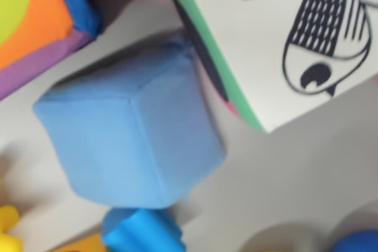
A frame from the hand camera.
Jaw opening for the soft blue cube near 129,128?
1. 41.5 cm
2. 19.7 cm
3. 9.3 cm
3

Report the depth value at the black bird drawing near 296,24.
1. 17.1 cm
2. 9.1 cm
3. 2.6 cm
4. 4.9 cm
1

